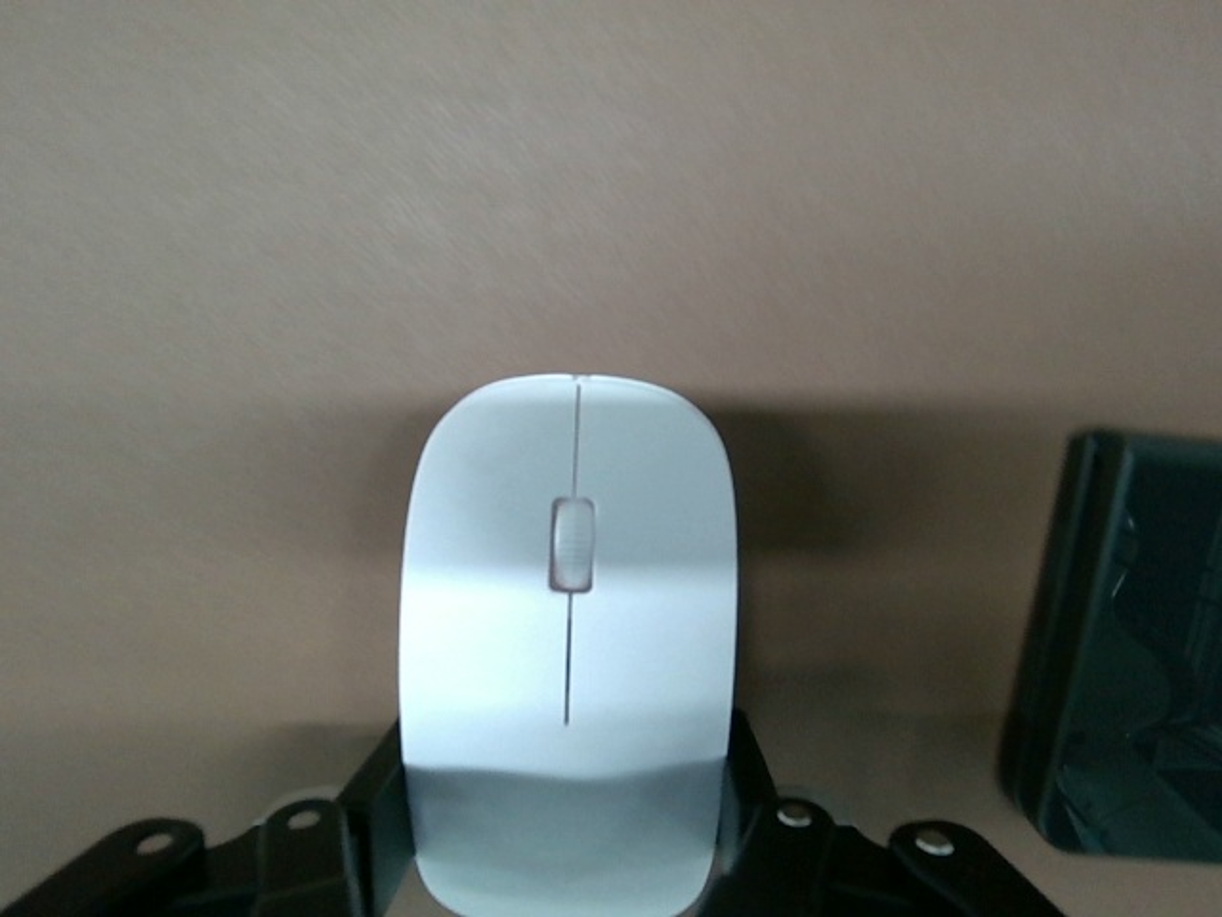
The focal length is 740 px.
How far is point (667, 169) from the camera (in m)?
0.135
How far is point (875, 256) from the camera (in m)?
0.140
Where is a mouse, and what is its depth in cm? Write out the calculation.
Location: (569, 602)
Opposite edges: (400, 645), (734, 645)
Size in pixels = 734 − 400 = 334 px
Actual size ≈ 5.6 cm
Depth = focal length × actual size / size in pixels = 740 × 5.6 / 334 = 12.4 cm
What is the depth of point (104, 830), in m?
0.157
